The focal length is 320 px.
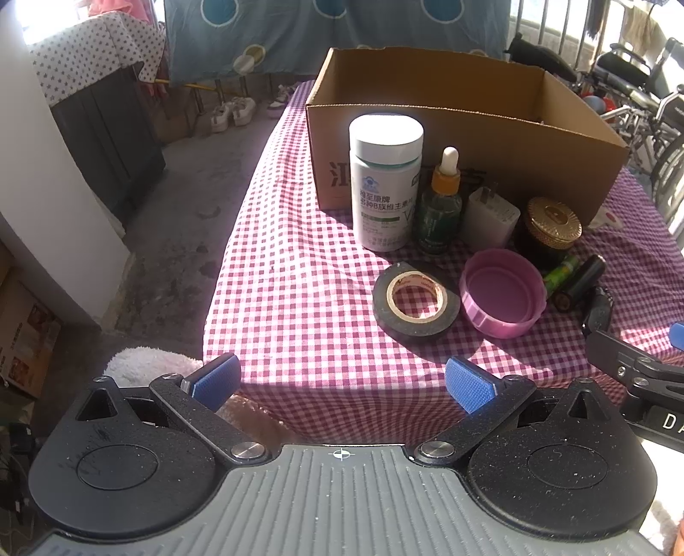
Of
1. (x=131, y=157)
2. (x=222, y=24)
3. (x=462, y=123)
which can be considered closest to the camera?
(x=462, y=123)

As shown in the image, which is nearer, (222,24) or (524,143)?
(524,143)

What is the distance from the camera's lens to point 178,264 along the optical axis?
0.85m

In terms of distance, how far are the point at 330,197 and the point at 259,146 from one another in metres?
1.08

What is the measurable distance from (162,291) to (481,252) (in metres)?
0.84

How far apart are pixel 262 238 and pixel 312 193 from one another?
0.237 feet

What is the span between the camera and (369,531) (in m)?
0.04

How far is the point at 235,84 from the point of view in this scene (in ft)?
4.50

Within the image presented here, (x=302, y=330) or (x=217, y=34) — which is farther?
(x=217, y=34)

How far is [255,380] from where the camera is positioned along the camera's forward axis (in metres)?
0.20

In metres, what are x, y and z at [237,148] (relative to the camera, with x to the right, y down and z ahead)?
(-0.441, -0.553, 1.201)

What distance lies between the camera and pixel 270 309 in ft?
0.77

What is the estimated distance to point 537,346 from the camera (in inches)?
8.04

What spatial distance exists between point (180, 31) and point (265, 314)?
5.360 ft

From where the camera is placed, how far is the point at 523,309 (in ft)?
0.71

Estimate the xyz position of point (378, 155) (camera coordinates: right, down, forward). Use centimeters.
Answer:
(2.1, -7.8, 18.8)

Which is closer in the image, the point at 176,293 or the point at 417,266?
the point at 417,266

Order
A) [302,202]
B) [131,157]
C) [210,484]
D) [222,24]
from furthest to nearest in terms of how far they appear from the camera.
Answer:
[222,24], [131,157], [302,202], [210,484]

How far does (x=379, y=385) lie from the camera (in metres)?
0.20

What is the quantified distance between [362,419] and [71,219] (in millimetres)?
834

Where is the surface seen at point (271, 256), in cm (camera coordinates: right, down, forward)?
(-6.1, -2.1, 26.4)

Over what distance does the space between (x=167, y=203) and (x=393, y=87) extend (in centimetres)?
95.2

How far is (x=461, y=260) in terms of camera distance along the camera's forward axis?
253mm
